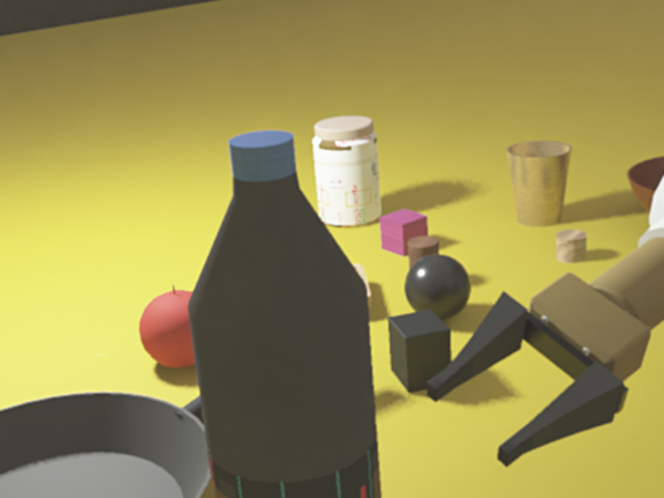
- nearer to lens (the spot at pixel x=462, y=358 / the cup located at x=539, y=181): The spot at pixel x=462, y=358.
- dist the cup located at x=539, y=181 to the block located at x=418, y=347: 42.1 cm.
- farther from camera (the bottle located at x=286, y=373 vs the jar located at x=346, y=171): The jar.
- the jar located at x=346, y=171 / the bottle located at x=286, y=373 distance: 78.9 cm.
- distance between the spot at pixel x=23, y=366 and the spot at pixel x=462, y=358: 50.5 cm.
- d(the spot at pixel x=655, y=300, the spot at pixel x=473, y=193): 71.1 cm.
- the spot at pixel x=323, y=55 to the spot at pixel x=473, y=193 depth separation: 118.6 cm.
